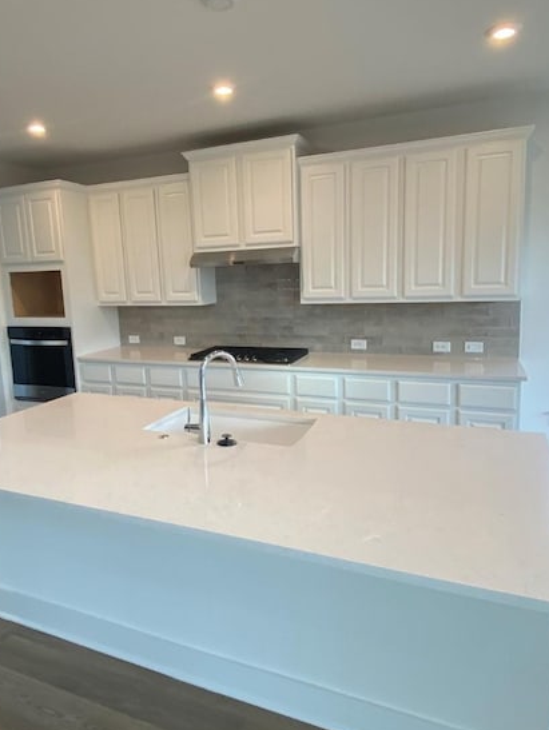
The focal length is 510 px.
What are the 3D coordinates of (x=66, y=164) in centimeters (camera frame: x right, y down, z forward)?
(-209, -200, 482)

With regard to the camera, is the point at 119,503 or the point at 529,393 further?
the point at 529,393

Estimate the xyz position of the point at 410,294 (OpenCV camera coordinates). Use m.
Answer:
(0.97, -0.52, 3.74)

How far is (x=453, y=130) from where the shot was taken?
372 centimetres

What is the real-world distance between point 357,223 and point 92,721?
3.27 meters

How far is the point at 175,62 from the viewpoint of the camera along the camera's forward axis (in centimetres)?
253

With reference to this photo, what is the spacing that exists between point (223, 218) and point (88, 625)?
2951mm

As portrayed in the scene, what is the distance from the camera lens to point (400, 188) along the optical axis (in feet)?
11.8

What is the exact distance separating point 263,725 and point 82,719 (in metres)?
0.67

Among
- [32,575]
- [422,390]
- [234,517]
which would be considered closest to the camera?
[234,517]

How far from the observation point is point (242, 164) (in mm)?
3858

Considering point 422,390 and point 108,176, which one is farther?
point 108,176

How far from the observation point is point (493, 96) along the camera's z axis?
3.54 m

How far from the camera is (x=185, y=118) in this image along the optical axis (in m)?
3.52

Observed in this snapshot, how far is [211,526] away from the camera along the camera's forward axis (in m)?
1.43

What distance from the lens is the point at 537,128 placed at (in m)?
3.58

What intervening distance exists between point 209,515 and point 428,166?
299cm

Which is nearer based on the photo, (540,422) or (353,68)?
(353,68)

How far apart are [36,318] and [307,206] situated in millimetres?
2686

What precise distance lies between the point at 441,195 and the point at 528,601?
2974 mm

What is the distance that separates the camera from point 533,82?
10.7 feet

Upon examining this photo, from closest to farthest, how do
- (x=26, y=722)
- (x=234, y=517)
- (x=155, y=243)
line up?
(x=234, y=517) < (x=26, y=722) < (x=155, y=243)

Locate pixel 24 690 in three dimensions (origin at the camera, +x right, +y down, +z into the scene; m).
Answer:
(-0.99, 1.28, 1.97)
